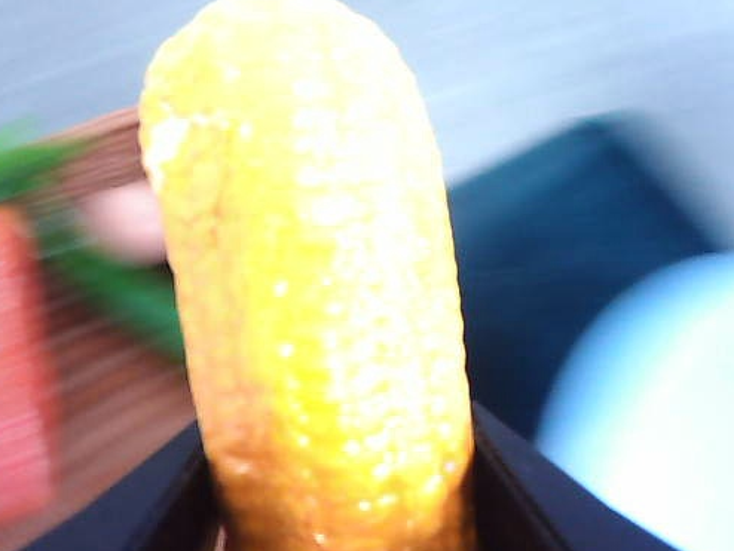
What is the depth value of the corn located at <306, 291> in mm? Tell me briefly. Around 84 millimeters.
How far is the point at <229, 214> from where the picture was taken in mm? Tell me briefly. About 85 millimeters from the camera.
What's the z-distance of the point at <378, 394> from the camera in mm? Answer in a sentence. It's 87 millimeters away.
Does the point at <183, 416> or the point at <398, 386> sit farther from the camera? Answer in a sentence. The point at <183, 416>, it's more distant.
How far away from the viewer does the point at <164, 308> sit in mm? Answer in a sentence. That's 342 millimeters.
